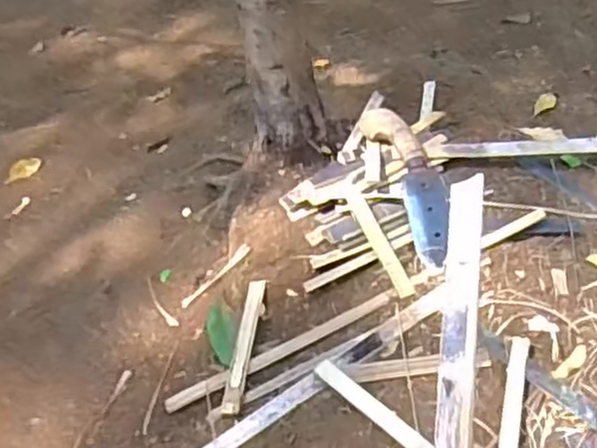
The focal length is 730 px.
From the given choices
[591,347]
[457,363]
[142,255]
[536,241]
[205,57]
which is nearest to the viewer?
[457,363]

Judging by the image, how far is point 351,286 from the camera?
1.17 metres

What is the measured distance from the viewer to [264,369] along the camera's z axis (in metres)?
1.11

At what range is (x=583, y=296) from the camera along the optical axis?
1073 mm

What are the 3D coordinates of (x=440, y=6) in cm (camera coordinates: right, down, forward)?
(45.8, -70.8, 229.7)

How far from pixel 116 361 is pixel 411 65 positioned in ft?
3.46

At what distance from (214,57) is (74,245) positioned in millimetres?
996

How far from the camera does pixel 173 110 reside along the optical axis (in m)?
1.93

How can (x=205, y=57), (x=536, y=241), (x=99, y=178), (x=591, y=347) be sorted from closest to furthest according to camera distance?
(x=591, y=347) → (x=536, y=241) → (x=99, y=178) → (x=205, y=57)

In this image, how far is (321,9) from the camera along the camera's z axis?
2.48 metres

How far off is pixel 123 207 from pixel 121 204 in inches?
0.78

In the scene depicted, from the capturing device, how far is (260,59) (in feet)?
4.07

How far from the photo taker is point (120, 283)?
1.37 meters

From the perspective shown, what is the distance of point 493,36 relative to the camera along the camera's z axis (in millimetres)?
2000

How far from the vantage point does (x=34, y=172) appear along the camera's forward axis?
6.112ft

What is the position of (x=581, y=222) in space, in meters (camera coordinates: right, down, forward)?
(0.487, -0.002, 1.199)

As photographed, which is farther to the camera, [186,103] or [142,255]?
[186,103]

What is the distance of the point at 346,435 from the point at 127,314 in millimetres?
486

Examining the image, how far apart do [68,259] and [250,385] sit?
572 mm

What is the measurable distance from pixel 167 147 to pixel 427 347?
923mm

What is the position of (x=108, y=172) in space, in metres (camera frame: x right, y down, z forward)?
(-0.427, -0.121, 1.748)

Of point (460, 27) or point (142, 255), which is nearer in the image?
point (142, 255)

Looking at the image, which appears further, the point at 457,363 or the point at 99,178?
the point at 99,178
